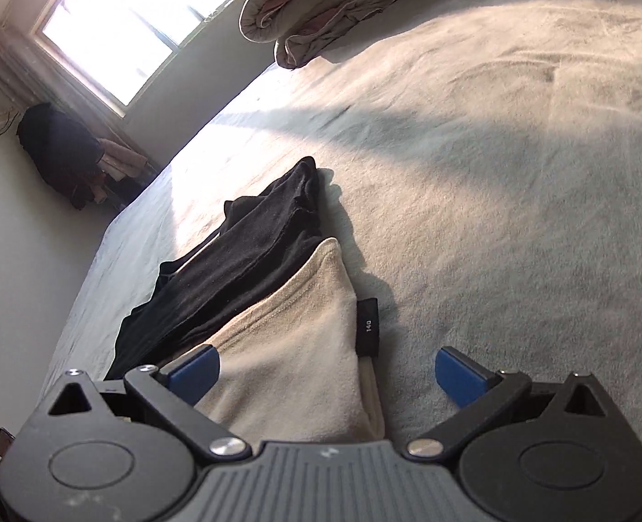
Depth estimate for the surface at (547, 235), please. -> roughly 5.5 inches
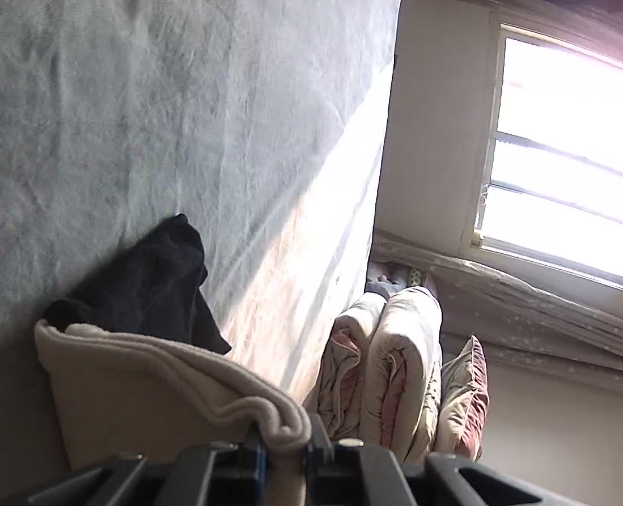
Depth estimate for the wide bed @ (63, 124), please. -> roughly 6.7 inches
